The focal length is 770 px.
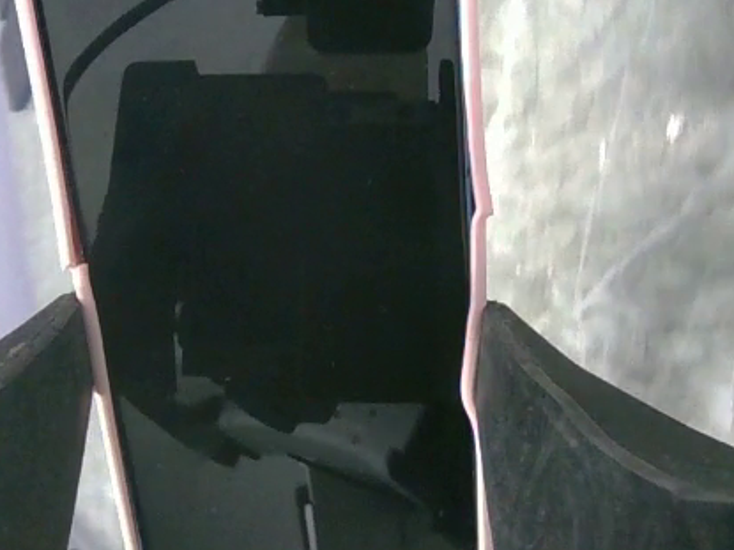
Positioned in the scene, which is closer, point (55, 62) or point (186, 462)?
point (55, 62)

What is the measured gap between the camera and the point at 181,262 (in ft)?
0.441

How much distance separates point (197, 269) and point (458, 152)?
50 millimetres

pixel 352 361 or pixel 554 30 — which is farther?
pixel 554 30

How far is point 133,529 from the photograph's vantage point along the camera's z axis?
0.504ft

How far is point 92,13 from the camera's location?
11.9cm

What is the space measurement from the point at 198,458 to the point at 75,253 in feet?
0.151

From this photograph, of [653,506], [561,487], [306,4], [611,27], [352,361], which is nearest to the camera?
[653,506]

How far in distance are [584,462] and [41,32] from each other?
10.3 cm

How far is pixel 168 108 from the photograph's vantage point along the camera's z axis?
125 mm

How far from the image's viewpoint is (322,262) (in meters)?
0.136

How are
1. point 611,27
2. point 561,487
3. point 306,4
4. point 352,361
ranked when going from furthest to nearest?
point 611,27 → point 352,361 → point 306,4 → point 561,487

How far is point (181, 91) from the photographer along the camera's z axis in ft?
0.407

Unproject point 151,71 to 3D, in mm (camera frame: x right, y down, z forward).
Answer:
(-36, -34, 123)

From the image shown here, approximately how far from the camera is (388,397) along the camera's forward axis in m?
0.144

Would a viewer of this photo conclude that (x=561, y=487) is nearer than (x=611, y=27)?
Yes

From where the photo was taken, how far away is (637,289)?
17.2cm

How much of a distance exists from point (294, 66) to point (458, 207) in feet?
0.121

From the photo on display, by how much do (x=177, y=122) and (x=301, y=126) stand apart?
0.021m

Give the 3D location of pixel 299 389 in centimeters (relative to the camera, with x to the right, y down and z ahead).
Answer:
(-1.3, 2.1, 14.3)

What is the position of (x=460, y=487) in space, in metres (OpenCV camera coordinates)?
(0.018, 0.040, 0.151)

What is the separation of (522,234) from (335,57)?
0.089 m

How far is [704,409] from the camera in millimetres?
164
